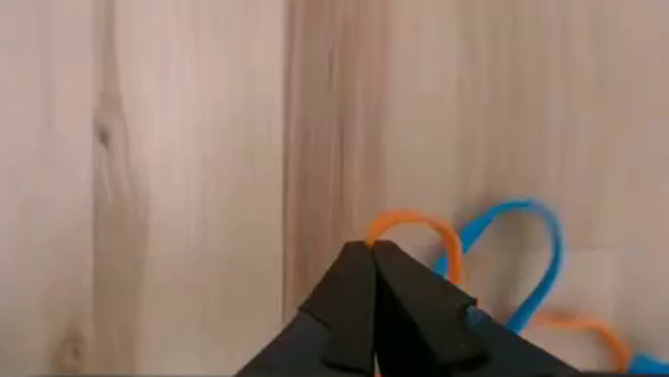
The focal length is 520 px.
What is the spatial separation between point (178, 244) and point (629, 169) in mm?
125

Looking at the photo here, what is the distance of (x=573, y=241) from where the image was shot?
146 millimetres

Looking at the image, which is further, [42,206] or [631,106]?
[631,106]

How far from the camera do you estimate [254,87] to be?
0.131 m

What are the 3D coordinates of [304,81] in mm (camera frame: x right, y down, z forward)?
(-8, -28, 133)

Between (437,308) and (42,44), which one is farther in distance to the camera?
(42,44)

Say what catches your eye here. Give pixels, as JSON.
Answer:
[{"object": "orange rubber band", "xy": [411, 227]}]

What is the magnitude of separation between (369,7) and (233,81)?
0.132 ft

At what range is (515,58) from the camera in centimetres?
14.1

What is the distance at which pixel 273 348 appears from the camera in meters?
0.063

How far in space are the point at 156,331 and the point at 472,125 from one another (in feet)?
0.320

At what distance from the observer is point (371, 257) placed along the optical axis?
0.095 m

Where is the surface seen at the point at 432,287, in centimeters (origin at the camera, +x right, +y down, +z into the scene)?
(1.5, 1.5, 8.2)

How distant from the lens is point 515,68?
0.141 metres

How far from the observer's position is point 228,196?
0.131 metres

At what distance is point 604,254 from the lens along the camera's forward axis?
0.483 ft

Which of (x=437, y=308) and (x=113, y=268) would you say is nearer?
(x=437, y=308)
